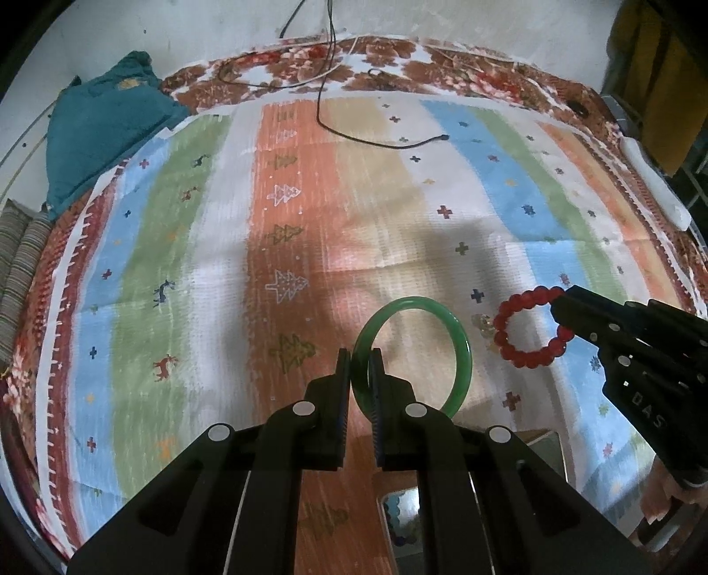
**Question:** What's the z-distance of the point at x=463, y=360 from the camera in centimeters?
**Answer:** approximately 12.8 centimeters

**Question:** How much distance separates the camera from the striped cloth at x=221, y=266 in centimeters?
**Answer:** approximately 25.8 centimeters

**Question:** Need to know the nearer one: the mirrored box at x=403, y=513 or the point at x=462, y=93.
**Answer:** the mirrored box at x=403, y=513

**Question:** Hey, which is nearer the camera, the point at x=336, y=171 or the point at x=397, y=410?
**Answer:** the point at x=397, y=410

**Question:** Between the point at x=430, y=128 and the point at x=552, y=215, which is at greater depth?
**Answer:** the point at x=430, y=128

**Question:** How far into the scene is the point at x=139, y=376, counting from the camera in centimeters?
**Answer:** approximately 20.3 centimeters

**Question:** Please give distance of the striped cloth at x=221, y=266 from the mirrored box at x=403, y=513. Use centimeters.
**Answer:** approximately 29.1 centimeters

